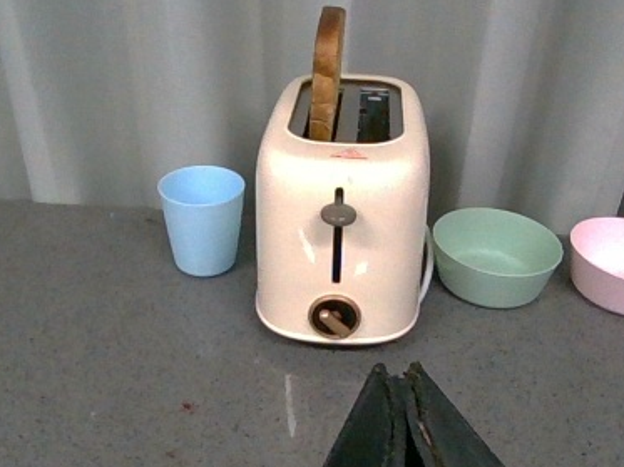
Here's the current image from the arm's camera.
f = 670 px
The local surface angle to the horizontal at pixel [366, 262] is 89 degrees.
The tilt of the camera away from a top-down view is 60 degrees.
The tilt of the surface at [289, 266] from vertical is 2 degrees.
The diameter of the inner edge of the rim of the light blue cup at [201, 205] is 2.9 inches.
